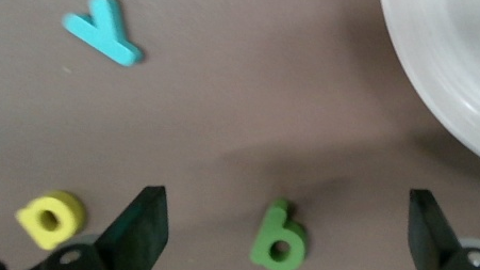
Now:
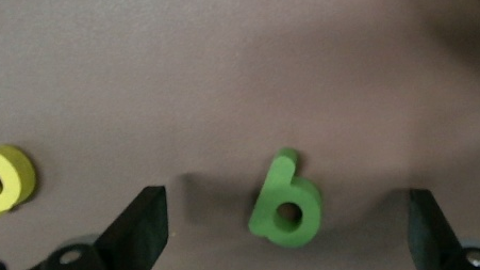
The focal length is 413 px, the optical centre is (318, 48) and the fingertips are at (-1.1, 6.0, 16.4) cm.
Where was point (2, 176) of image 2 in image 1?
[58, 216]
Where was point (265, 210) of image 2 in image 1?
[262, 245]
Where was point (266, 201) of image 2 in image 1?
[263, 238]
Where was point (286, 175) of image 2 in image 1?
[279, 220]
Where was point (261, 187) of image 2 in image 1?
[259, 228]
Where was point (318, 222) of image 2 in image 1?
[304, 255]
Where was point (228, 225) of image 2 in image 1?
[232, 256]
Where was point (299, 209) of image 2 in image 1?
[289, 246]
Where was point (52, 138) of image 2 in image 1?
[97, 185]
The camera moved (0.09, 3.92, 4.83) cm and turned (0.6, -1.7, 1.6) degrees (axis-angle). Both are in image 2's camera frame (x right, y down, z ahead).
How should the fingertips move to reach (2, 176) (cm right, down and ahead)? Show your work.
Same point in image 1: (58, 216)
Lens distortion: small
Corrected for the turn = (58, 216) rotated by (-0.6, 1.7, -1.6) degrees = (78, 225)
Disparity in x = 78 - 2 = 76 px
Pixels from centre = 78 - 318 = -240 px
Depth = (focal length * move right - pixels from centre * move ahead) / disparity = (413 * 0.09 - (-240) * 4.83) / 76 = (37.17 - (-1159.2)) / 76 = 1196.37 / 76 = 15.7 cm
Right of the camera = (x - centre x) * depth / focal length = (2 - 318) * 15.7 / 413 = -12.0 cm
Down from the camera = (y - centre y) * depth / focal length = (176 - 48) * 15.7 / 413 = 4.9 cm
Offset = (right, down, depth) - fingertips = (-12.0, 4.9, 15.7) - (-1.1, 6.0, 16.4) = (-10.9, -1.1, -0.7) cm
Would closing now pinch that exact spot? no
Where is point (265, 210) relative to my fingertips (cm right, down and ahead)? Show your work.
Same point in image 1: (262, 245)
Lens distortion: small
Corrected for the turn = (262, 245) rotated by (-0.6, 1.7, -1.6) degrees = (280, 251)
Disparity in y = 251 - 210 = 41 px
Pixels from centre = 251 - 48 = 203 px
Depth = (focal length * move down - pixels from centre * move ahead) / disparity = (413 * 3.92 - 203 * 4.83) / 41 = (1618.96 - 980.49) / 41 = 638.47 / 41 = 15.6 cm
Right of the camera = (x - centre x) * depth / focal length = (265 - 318) * 15.6 / 413 = -2.0 cm
Down from the camera = (y - centre y) * depth / focal length = (210 - 48) * 15.6 / 413 = 6.1 cm
Offset = (right, down, depth) - fingertips = (-2.0, 6.1, 15.6) - (-1.1, 6.0, 16.4) = (-0.9, 0.1, -0.8) cm
Would closing now pinch that exact spot? yes
